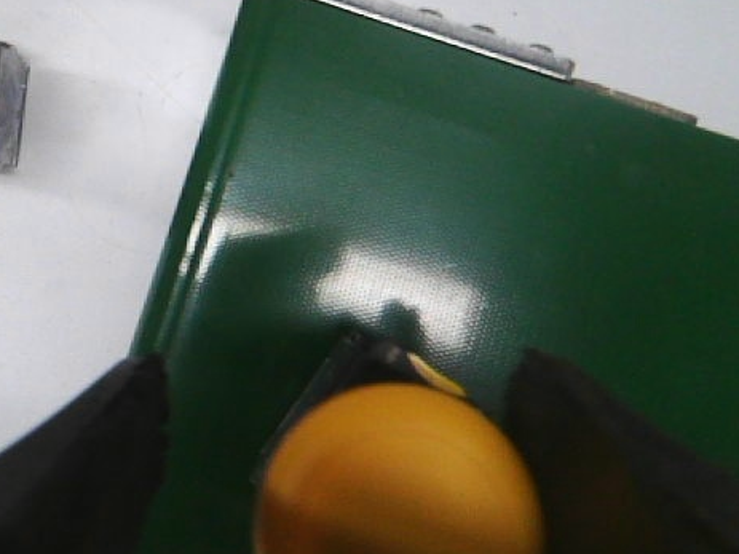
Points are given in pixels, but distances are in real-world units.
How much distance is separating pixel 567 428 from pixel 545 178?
8.6 centimetres

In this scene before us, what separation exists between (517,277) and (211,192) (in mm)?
73

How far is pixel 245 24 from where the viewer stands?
0.18 metres

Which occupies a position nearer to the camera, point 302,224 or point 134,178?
point 302,224

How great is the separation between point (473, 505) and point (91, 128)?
18.2cm

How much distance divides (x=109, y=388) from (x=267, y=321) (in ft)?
0.22

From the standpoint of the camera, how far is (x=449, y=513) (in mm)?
107

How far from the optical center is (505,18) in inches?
10.01

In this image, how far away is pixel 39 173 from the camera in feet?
0.78

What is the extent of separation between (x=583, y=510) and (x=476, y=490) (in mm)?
14

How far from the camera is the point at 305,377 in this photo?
0.586 feet

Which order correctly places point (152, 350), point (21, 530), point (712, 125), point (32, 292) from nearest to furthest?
point (21, 530) < point (152, 350) < point (32, 292) < point (712, 125)

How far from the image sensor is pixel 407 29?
0.583 feet

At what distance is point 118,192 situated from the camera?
240mm

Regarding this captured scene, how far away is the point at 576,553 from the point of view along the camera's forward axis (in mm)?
107

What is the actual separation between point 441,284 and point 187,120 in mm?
108

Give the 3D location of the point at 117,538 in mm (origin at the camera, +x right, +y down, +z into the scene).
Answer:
(-34, 35, 106)

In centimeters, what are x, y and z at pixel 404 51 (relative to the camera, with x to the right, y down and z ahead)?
(0.8, -5.2, 17.9)

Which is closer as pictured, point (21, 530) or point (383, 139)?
point (21, 530)

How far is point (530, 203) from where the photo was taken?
184 millimetres

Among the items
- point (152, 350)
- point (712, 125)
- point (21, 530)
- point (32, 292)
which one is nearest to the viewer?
point (21, 530)

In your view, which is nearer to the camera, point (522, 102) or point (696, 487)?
point (696, 487)

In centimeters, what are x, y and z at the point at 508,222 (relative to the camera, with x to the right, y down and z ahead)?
(3.2, -1.3, 18.4)
